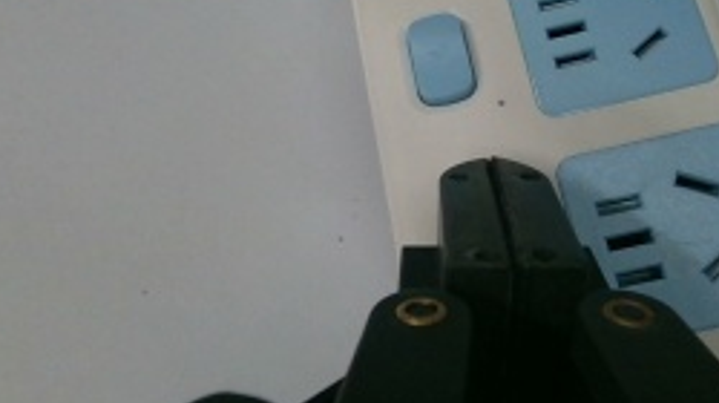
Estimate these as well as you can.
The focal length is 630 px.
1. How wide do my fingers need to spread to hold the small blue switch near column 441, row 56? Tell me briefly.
0.4 inches or so.
